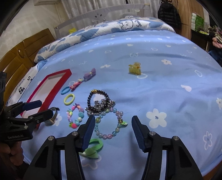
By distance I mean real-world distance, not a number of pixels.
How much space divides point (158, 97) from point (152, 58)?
0.21 m

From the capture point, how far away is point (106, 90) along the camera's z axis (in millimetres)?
228

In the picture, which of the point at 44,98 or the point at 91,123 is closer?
the point at 91,123

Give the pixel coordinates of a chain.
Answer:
(99, 102)

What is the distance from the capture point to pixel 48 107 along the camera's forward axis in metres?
0.23

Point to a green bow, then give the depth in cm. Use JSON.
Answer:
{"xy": [93, 148], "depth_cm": 12.0}

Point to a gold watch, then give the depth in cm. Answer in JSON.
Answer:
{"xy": [51, 119], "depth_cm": 18.4}

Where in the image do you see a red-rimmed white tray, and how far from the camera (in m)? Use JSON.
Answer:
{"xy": [48, 95], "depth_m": 0.235}

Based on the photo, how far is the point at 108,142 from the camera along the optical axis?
136 mm

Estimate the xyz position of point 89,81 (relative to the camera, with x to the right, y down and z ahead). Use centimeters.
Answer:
(-7.7, -4.4, 27.5)

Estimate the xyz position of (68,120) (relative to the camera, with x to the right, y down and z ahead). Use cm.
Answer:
(-11.0, 6.5, 18.4)

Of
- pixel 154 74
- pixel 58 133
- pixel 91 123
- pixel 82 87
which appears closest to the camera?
pixel 91 123

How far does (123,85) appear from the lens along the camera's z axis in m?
0.23

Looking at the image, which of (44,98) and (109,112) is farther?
(44,98)

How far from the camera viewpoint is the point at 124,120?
0.16 meters

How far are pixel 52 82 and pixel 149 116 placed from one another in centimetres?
44.1

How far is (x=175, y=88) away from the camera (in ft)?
0.59

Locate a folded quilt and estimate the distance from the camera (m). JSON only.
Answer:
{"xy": [111, 29], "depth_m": 0.742}

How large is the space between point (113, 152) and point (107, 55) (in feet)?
1.27

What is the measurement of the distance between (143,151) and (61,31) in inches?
80.56

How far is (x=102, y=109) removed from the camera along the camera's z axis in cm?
19.0

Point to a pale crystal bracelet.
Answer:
[111,124]

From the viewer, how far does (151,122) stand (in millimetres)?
138
